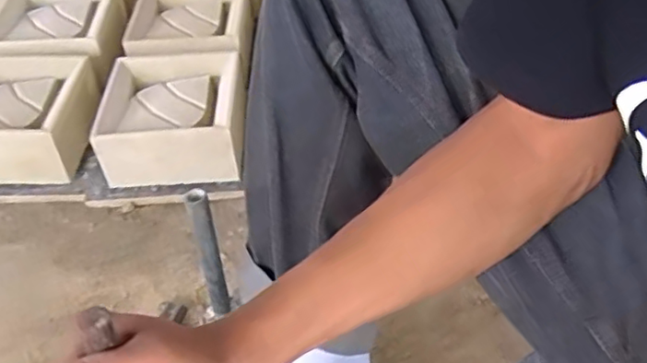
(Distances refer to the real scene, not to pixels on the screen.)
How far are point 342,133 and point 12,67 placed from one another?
761 millimetres

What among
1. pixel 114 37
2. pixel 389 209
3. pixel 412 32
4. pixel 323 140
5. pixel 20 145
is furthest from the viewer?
pixel 114 37

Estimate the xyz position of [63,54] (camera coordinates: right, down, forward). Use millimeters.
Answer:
(-447, -218, 1059)

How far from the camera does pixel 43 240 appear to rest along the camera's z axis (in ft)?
2.922

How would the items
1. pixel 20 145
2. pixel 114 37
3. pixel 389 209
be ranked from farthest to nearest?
pixel 114 37 → pixel 20 145 → pixel 389 209

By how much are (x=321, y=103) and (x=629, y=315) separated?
0.271 meters

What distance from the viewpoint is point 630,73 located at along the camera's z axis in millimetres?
281

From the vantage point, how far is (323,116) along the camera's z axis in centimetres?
50.7

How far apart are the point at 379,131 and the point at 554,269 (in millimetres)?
161

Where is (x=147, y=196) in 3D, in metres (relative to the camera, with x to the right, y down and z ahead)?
(-0.269, 0.023, 0.944)

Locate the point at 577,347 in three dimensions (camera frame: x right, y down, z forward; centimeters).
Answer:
(17.5, 11.5, 42.5)

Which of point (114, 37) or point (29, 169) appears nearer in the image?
point (29, 169)

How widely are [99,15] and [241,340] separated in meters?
1.019

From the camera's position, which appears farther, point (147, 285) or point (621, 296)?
point (147, 285)

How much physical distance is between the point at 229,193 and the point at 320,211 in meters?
0.441

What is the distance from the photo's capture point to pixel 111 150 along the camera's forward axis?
0.886 meters

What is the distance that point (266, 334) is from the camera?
1.081 feet

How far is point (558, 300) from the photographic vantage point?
1.408 ft

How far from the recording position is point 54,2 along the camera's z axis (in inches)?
46.10

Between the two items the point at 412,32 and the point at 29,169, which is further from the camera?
the point at 29,169

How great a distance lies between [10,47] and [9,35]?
3.8cm

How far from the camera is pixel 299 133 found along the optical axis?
0.519 m

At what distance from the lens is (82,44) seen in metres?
1.067
